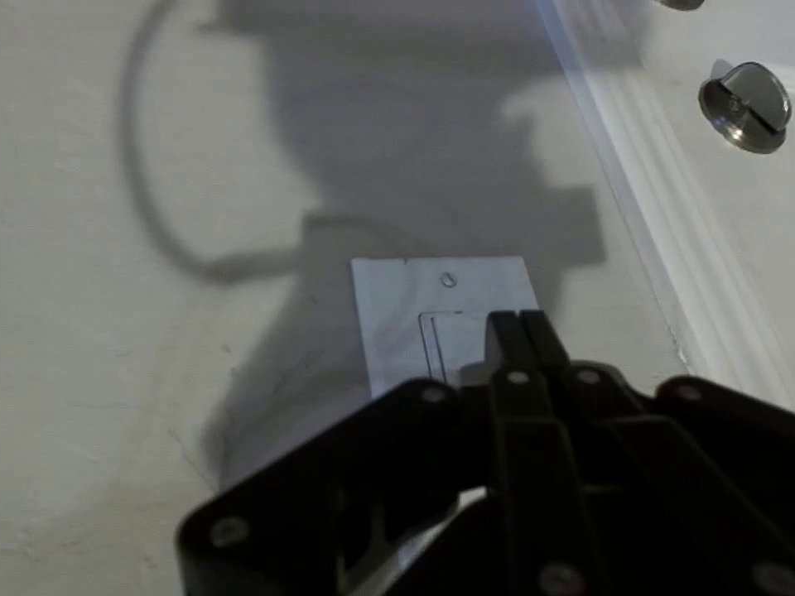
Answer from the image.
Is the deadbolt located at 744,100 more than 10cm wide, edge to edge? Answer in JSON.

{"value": false}

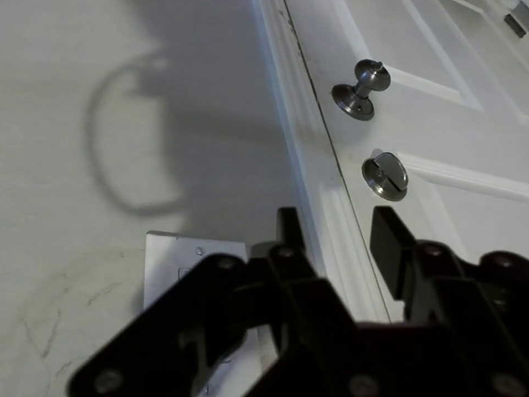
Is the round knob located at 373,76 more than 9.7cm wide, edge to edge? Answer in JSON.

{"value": false}

